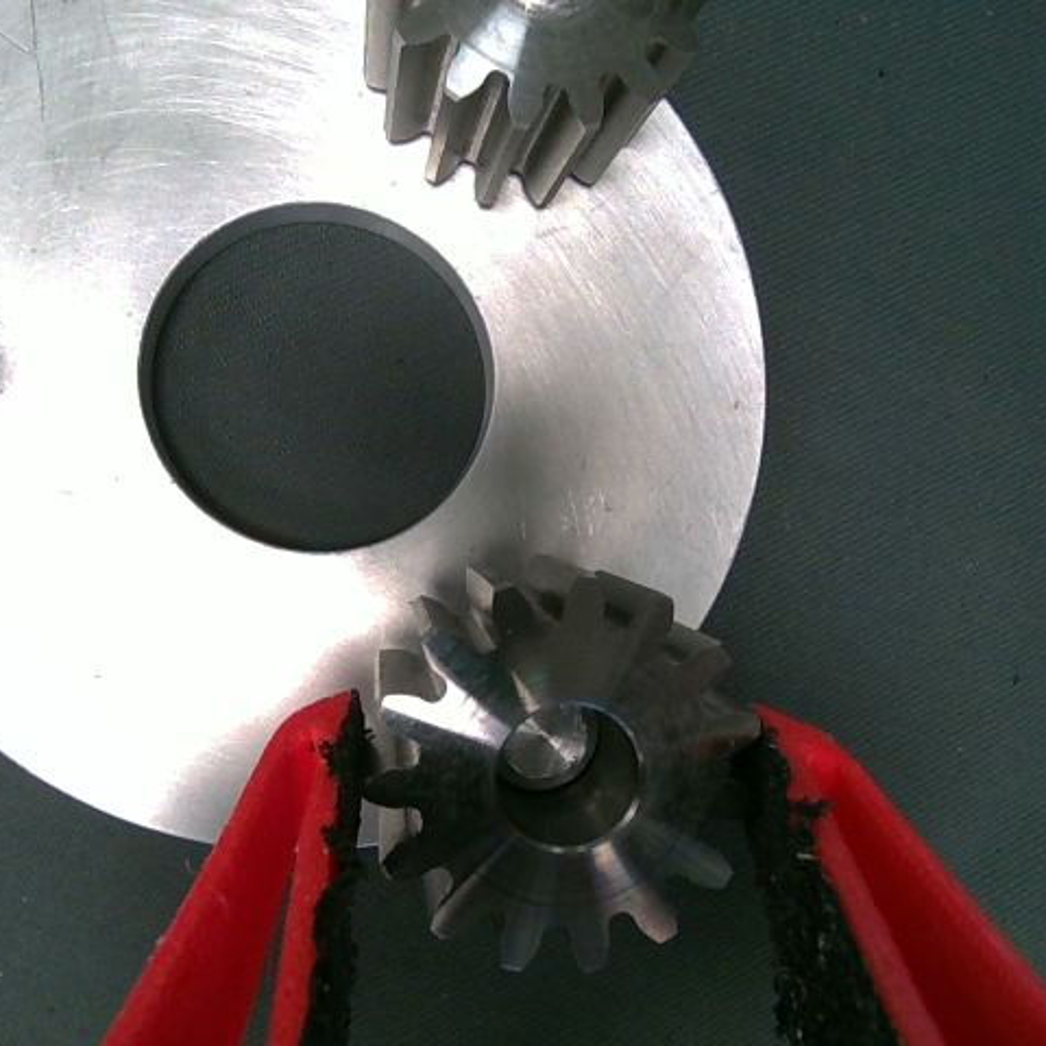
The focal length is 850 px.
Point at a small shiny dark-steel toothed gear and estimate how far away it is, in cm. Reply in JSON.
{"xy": [558, 735], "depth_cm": 9.0}
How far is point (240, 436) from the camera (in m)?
0.125
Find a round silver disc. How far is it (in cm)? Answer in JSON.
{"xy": [118, 641], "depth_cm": 11.7}
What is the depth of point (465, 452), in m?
0.131
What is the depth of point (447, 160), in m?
0.116
